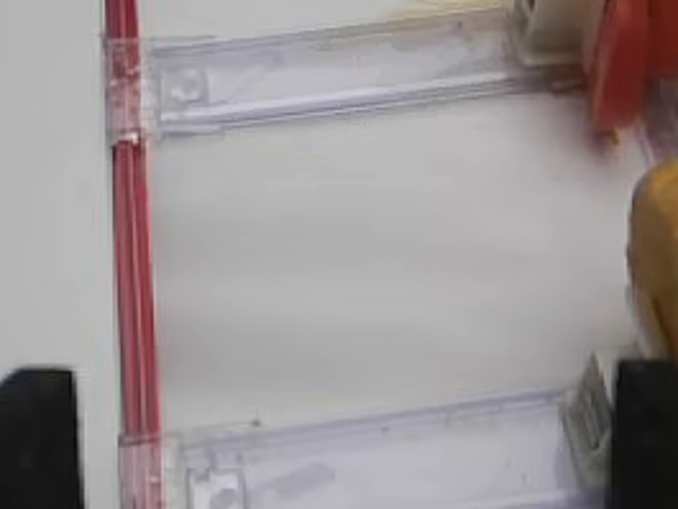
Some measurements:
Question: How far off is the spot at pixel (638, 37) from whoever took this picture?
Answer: 33.2 cm

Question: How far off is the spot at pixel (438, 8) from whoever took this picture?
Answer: 39.6 cm

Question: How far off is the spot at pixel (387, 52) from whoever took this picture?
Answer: 38.9 cm

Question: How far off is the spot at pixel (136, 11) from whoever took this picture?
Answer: 39.6 cm

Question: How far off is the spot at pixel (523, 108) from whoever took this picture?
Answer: 37.8 cm

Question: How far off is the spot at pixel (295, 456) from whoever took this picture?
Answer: 32.9 cm

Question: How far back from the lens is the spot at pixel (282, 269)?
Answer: 35.4 cm

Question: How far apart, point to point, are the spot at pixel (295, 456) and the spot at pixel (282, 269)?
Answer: 5.4 cm

